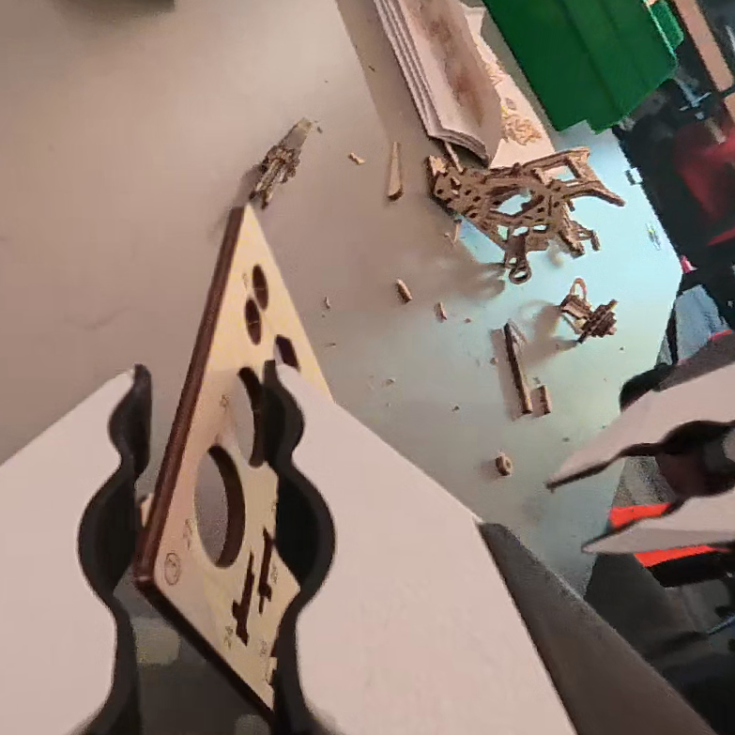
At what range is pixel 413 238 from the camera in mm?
416

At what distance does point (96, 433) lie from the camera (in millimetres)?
105

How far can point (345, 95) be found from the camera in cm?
41.9

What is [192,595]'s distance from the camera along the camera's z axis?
0.12 metres

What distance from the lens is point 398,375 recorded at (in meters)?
0.34

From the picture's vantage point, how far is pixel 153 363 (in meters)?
0.22

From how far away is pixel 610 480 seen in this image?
50.9cm

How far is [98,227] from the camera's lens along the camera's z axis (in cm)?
22.4
